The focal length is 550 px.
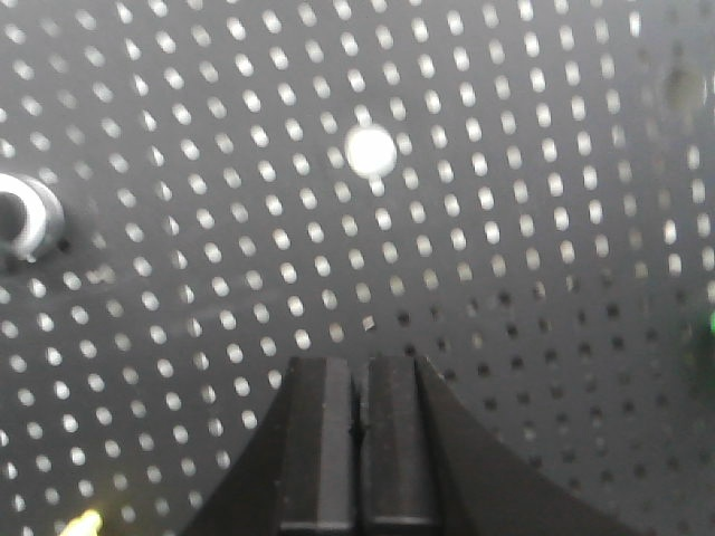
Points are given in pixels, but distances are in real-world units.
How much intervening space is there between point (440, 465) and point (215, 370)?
199mm

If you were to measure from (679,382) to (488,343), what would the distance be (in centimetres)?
9.3

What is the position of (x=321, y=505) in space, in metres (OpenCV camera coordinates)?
(-0.004, 0.033, 0.072)

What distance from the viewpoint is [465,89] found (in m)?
0.251

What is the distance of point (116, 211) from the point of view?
0.831ft

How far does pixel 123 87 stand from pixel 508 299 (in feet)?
0.656

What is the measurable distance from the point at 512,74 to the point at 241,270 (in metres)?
0.152

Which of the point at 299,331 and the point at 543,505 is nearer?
the point at 543,505

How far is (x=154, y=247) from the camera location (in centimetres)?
25.4

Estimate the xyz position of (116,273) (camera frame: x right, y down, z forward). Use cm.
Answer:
(-10.9, 1.0, 25.5)

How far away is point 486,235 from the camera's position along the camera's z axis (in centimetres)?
25.7

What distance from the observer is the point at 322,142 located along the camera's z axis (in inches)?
9.93

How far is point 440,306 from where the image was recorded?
10.16 inches

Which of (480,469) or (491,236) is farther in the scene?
(491,236)

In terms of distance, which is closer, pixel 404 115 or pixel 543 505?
pixel 543 505

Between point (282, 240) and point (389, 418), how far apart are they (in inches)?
6.76

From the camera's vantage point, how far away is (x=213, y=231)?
25.4 cm

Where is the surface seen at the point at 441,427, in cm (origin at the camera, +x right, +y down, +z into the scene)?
(1.3, 2.7, 8.4)

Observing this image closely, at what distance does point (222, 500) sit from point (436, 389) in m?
0.041

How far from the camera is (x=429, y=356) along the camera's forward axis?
259mm

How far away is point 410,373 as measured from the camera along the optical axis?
4.07 inches
